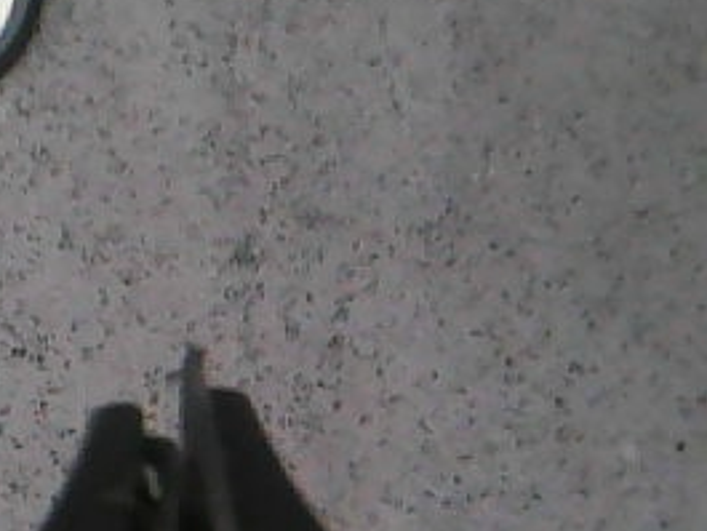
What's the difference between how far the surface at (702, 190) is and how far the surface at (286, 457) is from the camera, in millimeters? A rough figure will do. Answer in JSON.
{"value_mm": 51}
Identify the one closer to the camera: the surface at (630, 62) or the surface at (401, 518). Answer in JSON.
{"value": "surface at (401, 518)"}
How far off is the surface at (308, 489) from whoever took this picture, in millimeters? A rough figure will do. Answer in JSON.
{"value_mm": 309}
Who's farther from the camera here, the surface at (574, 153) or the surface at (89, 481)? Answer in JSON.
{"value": "surface at (574, 153)"}
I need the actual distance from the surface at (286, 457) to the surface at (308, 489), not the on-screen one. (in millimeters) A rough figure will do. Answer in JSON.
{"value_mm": 9}
